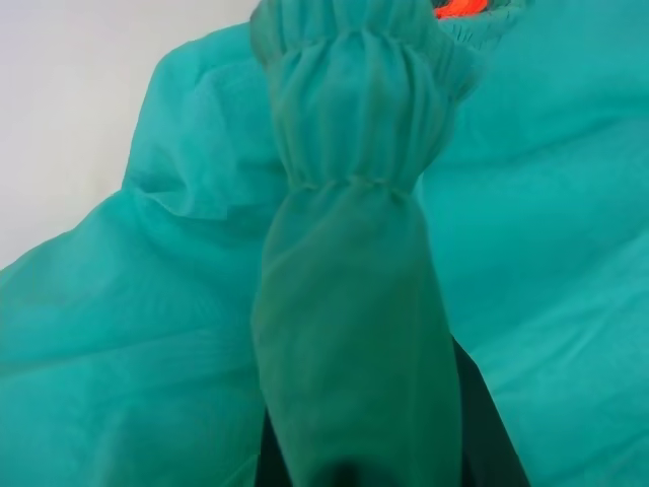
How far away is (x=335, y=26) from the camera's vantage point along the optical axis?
6.6cm

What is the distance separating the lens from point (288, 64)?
0.068 metres

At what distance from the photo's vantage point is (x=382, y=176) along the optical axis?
0.064 m

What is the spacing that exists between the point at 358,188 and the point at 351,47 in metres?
0.025

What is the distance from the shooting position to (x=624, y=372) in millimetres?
113

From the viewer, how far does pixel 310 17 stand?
0.214 ft

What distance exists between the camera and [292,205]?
65 mm

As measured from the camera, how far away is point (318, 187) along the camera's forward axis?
0.065 metres

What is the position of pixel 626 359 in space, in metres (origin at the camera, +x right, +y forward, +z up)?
(0.087, 0.114, -0.033)

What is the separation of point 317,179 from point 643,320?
0.365ft

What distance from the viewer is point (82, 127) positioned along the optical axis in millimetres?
185

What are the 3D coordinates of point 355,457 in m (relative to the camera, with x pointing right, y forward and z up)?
(0.005, 0.062, -0.033)

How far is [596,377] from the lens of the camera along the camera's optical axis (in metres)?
0.114

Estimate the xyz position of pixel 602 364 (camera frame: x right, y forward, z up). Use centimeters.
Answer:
(8.1, 11.5, -3.4)
